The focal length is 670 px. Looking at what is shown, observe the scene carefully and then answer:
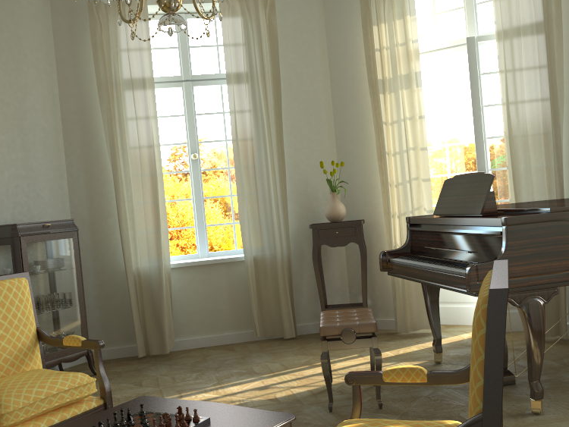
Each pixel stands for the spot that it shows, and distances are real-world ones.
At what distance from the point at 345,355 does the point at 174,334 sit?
1808 mm

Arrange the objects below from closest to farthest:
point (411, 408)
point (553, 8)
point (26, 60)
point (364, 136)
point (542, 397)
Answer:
point (542, 397) → point (411, 408) → point (553, 8) → point (26, 60) → point (364, 136)

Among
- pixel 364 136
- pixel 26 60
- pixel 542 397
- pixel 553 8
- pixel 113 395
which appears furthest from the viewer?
pixel 364 136

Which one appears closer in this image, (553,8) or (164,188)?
(553,8)

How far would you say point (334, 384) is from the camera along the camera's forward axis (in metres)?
4.89

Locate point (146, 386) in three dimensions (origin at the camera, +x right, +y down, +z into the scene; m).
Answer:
(-1.09, 1.37, 5.31)

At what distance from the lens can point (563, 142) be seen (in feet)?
18.8

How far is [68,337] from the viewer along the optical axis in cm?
371

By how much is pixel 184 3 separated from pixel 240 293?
2933mm

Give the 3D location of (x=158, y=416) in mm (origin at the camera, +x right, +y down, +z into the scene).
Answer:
(-521, 843, 2771)

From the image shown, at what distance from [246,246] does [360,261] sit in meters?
1.20

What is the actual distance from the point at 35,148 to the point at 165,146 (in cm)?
131

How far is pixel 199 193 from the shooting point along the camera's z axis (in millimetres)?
6945

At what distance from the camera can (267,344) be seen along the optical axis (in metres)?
6.51

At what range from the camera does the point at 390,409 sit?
421cm

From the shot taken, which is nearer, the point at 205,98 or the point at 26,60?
the point at 26,60

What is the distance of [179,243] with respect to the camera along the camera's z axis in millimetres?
6936

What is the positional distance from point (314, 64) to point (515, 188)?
2.41 m

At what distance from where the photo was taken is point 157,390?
5171 millimetres

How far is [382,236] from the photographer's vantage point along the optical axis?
6.71 metres

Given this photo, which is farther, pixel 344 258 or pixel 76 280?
pixel 344 258

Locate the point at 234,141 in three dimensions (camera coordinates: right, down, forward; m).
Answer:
(-0.49, -0.70, 6.56)

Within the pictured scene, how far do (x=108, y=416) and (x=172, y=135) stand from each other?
4.38 meters
